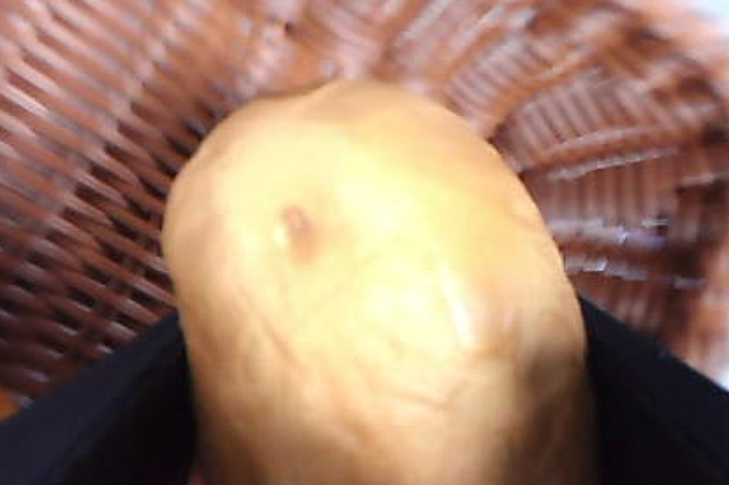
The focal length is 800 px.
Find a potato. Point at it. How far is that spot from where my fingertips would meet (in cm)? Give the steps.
Where the fingertips would meet: pixel (385, 320), depth ≈ 13.3 cm
Potato: pixel (382, 320), depth ≈ 8.7 cm
Ahead = object depth − fingertip depth = 8.7 − 13.3 = -4.6 cm
Right of the fingertips ≈ 0.0 cm
Down from the fingertips ≈ -0.9 cm
Total distance = √(ahead² + right² + down²) = √((-4.6)² + 0.0² + (-0.9)²) = 4.7 cm
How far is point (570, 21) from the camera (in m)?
0.197
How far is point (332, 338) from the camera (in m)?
0.088
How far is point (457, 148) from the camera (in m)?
0.105
